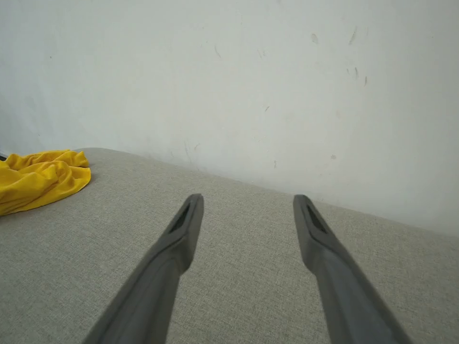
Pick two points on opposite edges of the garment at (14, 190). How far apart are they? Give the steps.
Actual size ≈ 8.4 cm
Edges: (4, 160), (22, 211)
Size in pixels = √((22 − 4)² + (211 − 160)²) = 54 px
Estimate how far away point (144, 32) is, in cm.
55.5
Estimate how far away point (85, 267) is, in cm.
26.2
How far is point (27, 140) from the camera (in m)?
1.108
